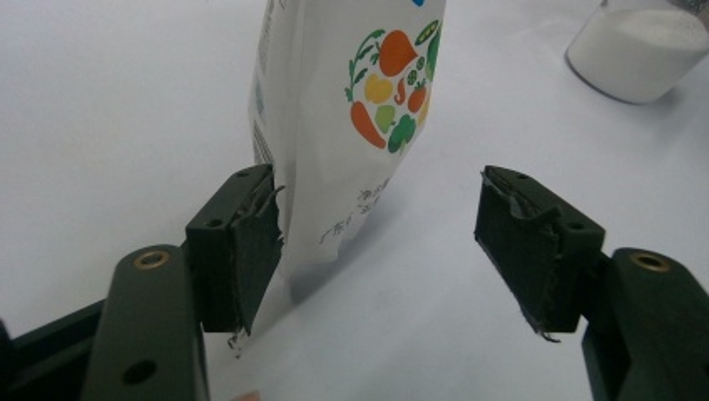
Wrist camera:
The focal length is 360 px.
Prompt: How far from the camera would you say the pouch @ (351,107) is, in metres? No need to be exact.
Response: 0.10 metres

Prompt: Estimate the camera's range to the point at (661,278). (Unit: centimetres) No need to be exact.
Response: 7 centimetres

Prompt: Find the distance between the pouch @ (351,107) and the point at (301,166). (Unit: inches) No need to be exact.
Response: 1 inch

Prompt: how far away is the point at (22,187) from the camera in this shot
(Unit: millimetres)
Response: 138 millimetres

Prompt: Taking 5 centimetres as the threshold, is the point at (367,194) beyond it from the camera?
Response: Yep

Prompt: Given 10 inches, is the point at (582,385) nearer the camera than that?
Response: Yep

